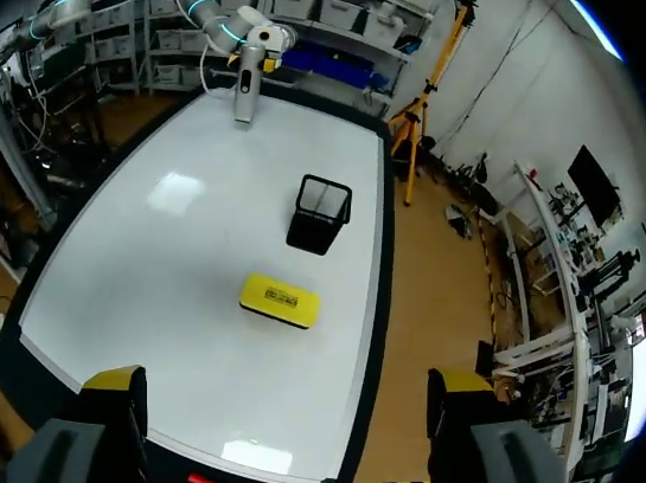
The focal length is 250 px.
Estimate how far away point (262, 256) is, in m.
0.40
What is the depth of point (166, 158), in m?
0.47
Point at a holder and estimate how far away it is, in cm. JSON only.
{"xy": [318, 216], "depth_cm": 33.9}
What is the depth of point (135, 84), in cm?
180.2
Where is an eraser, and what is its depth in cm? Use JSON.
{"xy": [277, 300], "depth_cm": 34.3}
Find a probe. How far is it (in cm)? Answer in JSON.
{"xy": [243, 96], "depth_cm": 44.1}
